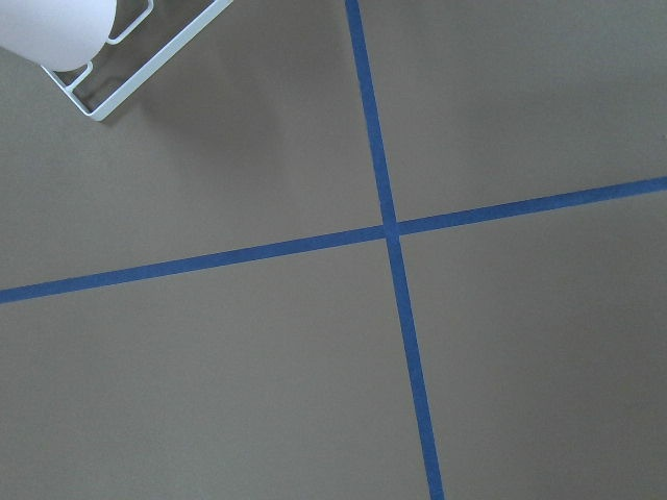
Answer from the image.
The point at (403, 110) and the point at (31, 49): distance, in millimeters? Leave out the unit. 229
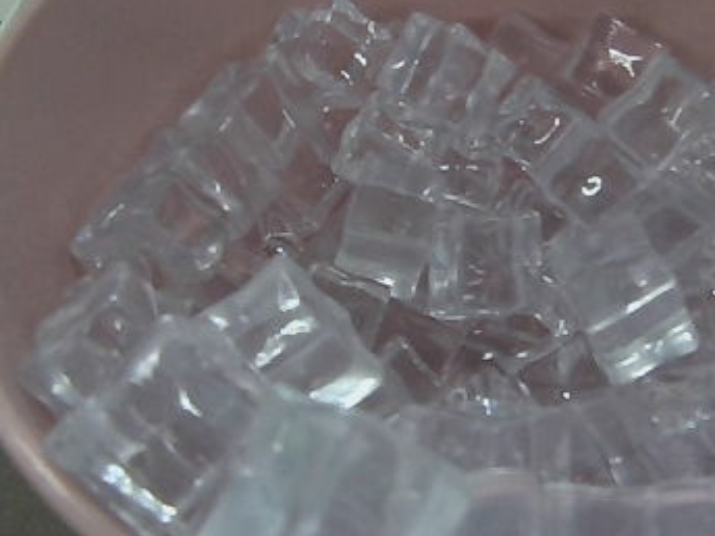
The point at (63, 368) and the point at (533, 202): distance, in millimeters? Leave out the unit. 114
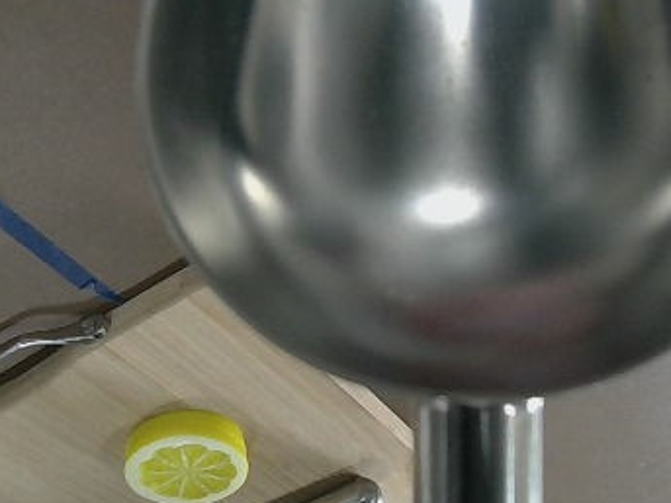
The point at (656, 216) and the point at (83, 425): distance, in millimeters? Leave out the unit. 389
